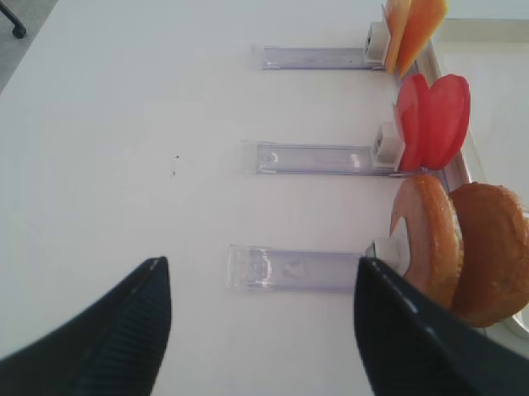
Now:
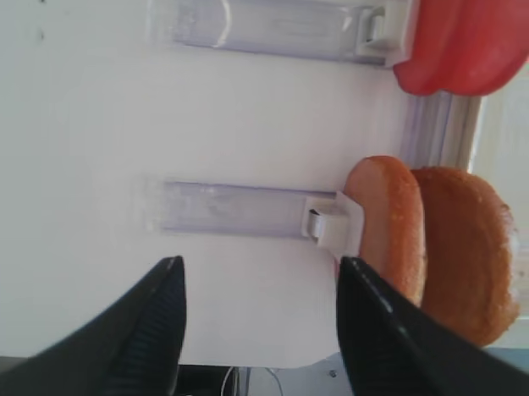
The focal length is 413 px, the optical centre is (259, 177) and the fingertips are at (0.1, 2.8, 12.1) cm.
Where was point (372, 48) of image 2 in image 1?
[383, 162]
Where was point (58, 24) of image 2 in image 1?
[186, 166]
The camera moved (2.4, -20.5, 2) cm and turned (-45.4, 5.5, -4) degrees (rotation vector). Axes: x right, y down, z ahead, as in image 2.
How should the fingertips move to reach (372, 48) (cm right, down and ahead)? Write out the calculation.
Same point in image 1: (383, 162)
Lens distortion: small
With the camera's turn undone = (383, 162) rotated by (45.4, -5.5, 4) degrees = (401, -250)
Parallax in y = -250 - 48 = -298 px
Pixels from centre = -250 - 177 = -427 px
Depth = (focal length * move down - pixels from centre * move ahead) / parallax = (413 * (-20.5) - (-427) * 2) / (-298) = (-8466.5 - (-854)) / (-298) = -7612.5 / (-298) = 25.5 cm
Right of the camera = (x - centre x) * depth / focal length = (372 - 259) * 25.5 / 413 = 7.0 cm
Down from the camera = (y - centre y) * depth / focal length = (48 - 177) * 25.5 / 413 = -8.0 cm
Offset = (right, down, depth) - fingertips = (7.0, -8.0, 25.5) - (0.1, 2.8, 12.1) = (6.9, -10.8, 13.4) cm
Between the fingers? no
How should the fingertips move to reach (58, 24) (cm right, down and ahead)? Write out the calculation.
Same point in image 1: (186, 166)
Lens distortion: small
With the camera's turn undone = (186, 166) rotated by (45.4, -5.5, 4) degrees = (113, -284)
Parallax in y = -284 - 24 = -308 px
Pixels from centre = -284 - 177 = -461 px
Depth = (focal length * move down - pixels from centre * move ahead) / parallax = (413 * (-20.5) - (-461) * 2) / (-308) = (-8466.5 - (-922)) / (-308) = -7544.5 / (-308) = 24.5 cm
Right of the camera: about -11.7 cm
Down from the camera: about -9.0 cm
Offset = (right, down, depth) - fingertips = (-11.7, -9.0, 24.5) - (0.1, 2.8, 12.1) = (-11.8, -11.8, 12.4) cm
Between the fingers? no
